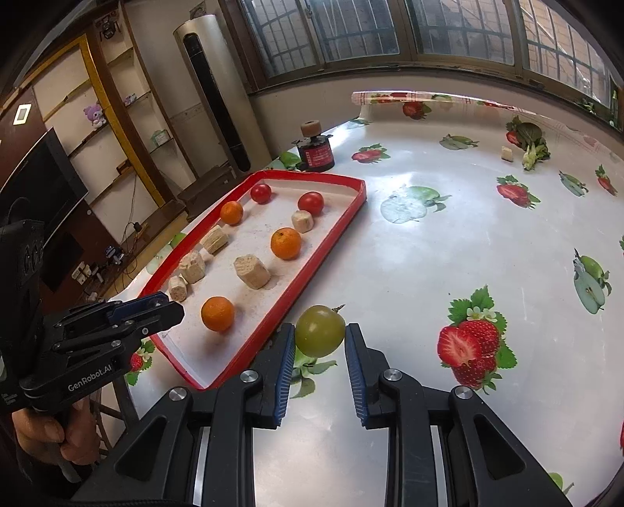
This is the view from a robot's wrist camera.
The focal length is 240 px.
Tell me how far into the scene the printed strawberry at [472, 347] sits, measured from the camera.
approx. 15.7 centimetres

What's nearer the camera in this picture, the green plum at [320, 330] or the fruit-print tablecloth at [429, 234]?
the green plum

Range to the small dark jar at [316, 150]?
approx. 37.2 centimetres

